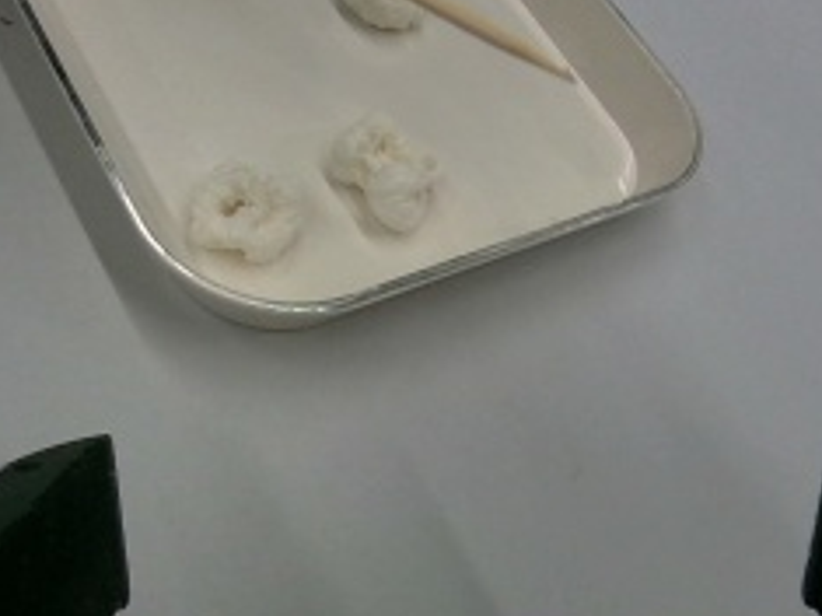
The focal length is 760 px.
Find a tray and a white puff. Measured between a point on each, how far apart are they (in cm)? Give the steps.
Tray: pixel (187, 82), depth ~ 17.7 cm
White puff: pixel (250, 204), depth ~ 15.6 cm
Gap across the image ~ 3.9 cm
Depth gap = 17.7 - 15.6 = 2.1 cm
Distance = sqrt(gap across the image**2 + depth gap**2) = sqrt(3.9**2 + 2.1**2) = 4.4 cm
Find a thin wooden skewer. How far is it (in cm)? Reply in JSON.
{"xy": [557, 71], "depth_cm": 21.7}
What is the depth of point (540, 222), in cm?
18.9
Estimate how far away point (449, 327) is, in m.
0.171
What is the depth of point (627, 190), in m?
0.203
